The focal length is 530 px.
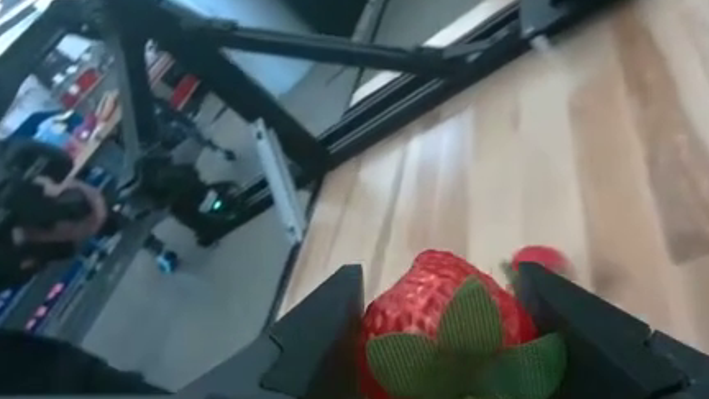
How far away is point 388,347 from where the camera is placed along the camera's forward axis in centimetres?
8.2

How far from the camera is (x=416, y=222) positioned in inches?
17.90

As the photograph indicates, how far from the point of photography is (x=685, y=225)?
0.872 feet

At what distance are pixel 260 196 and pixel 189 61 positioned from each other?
8.64 inches

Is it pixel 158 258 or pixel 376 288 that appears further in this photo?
pixel 158 258

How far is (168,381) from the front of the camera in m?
2.837

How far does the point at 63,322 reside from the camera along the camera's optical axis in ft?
11.735

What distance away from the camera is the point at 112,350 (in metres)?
3.749

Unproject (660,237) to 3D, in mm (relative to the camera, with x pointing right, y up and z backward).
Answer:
(164, -20, -273)

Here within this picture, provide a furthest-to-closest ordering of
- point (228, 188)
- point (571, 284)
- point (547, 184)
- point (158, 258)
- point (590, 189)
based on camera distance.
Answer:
point (158, 258) → point (228, 188) → point (547, 184) → point (590, 189) → point (571, 284)

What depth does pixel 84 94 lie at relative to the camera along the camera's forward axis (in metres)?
3.792

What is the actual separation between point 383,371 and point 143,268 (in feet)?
14.733

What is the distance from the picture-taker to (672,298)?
0.248 meters

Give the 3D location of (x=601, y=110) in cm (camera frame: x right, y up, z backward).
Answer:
(17.7, 6.4, -36.9)

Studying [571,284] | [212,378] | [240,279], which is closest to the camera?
[212,378]

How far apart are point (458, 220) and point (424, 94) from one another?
0.198 m

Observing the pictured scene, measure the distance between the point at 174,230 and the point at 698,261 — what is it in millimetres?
3993

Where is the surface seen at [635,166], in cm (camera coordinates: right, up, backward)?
(17.3, 2.0, -31.5)

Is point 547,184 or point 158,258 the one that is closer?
point 547,184

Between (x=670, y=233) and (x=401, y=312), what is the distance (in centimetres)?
24.3

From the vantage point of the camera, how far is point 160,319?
11.599 ft

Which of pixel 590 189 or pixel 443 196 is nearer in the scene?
pixel 590 189

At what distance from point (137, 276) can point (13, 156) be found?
392.5 centimetres
